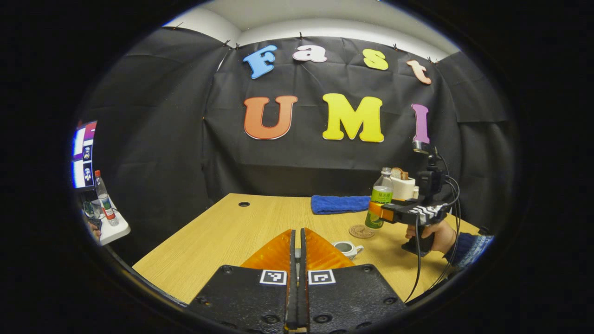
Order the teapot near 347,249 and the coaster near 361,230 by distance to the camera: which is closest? teapot
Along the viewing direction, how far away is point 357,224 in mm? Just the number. 476
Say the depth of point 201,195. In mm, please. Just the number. 725
